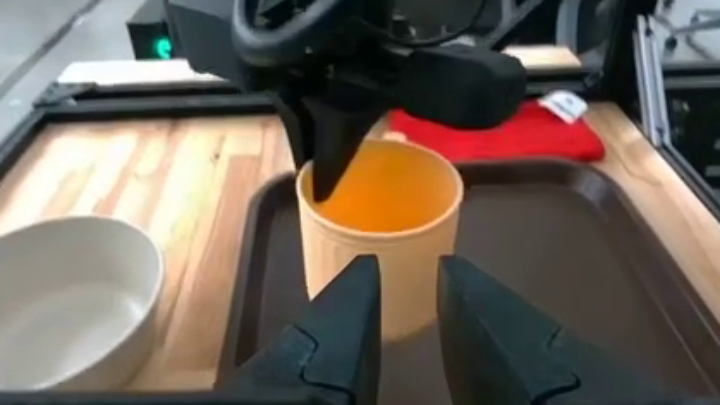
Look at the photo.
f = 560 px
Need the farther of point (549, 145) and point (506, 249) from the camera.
Point (549, 145), it's more distant.
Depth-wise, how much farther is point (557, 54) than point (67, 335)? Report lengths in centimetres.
By about 36.7cm.
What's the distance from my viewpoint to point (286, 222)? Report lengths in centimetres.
53.8cm, roughly.
